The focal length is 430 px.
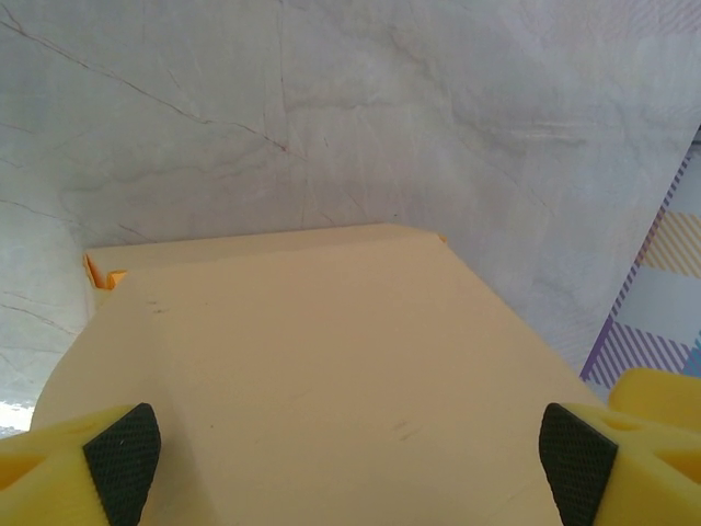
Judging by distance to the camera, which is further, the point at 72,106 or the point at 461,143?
the point at 461,143

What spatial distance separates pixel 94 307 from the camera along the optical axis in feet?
0.525

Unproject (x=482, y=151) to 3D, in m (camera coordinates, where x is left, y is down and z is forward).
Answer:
(-0.091, -0.074, 0.281)

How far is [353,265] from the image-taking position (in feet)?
0.586

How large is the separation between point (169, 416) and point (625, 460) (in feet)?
0.315

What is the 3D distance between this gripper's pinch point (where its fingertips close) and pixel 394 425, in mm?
36

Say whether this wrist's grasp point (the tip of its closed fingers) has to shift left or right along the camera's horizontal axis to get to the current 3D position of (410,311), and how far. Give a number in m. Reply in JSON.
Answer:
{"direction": "right", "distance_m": 0.025}

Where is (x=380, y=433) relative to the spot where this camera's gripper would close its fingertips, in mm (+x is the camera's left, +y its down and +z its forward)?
(-9, 12, 28)

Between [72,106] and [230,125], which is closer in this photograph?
[72,106]

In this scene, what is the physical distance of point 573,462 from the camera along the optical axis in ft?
0.265

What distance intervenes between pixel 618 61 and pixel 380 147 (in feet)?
0.920

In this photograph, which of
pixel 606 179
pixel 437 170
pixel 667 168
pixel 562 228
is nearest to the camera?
pixel 437 170

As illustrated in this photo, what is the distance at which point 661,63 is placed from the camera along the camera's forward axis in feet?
1.377

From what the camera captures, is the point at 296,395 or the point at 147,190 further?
the point at 147,190

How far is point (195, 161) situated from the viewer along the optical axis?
0.557 ft

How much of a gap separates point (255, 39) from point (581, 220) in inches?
13.73

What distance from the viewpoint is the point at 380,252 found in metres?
0.195

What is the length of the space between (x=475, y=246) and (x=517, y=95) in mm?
105

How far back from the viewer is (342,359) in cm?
13.6

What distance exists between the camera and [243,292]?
14.7 cm

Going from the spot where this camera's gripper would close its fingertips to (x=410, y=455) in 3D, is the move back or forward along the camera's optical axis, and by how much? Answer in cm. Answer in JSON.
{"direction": "forward", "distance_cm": 2.6}

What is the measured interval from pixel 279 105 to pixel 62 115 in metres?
0.081

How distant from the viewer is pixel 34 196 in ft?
0.460

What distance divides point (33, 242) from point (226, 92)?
88 mm

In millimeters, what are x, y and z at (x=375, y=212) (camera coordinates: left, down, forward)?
(-17, -29, 236)

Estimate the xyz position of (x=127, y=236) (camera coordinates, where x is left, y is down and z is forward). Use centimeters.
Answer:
(8.1, -1.1, 16.1)

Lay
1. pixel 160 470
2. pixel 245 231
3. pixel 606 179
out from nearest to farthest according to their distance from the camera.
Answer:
1. pixel 160 470
2. pixel 245 231
3. pixel 606 179
